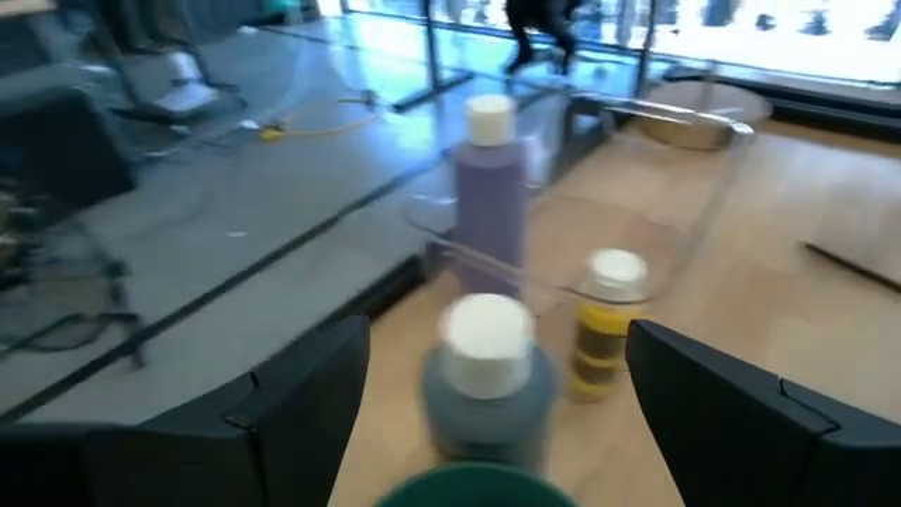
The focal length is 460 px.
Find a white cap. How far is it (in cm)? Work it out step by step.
Position in the image: (486, 321)
Endpoints: (487, 295), (487, 399)
Size in pixels = 399 - 295 = 104 px
Physical size ~ 3.3 cm
Depth = focal length * physical size / size in pixels = 460 * 3.3 / 104 = 14.6 cm
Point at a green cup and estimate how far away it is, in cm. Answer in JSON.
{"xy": [465, 485], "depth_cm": 15.1}
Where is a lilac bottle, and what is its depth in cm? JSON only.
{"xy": [489, 155], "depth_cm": 27.2}
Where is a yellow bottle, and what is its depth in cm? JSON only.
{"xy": [617, 268], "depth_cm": 24.6}
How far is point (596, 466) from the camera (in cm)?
26.6
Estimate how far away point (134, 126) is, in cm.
282.3
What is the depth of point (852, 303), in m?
0.348
